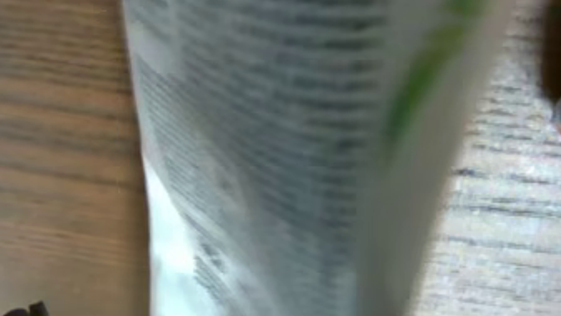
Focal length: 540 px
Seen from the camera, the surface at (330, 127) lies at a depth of 9 cm.
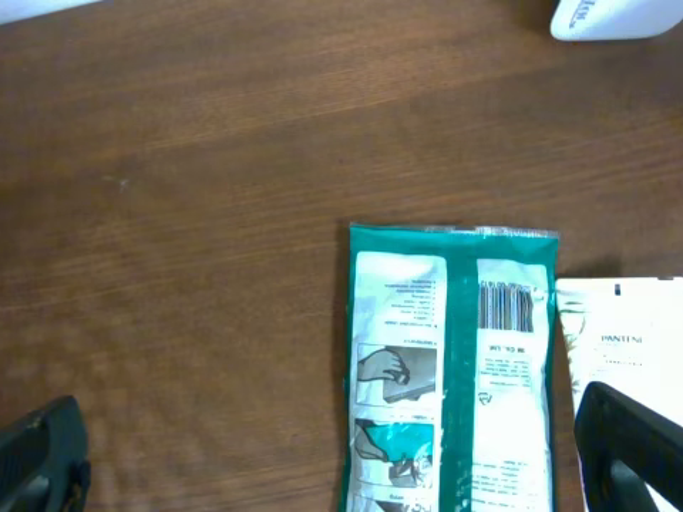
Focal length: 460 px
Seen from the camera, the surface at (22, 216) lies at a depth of 35 cm.
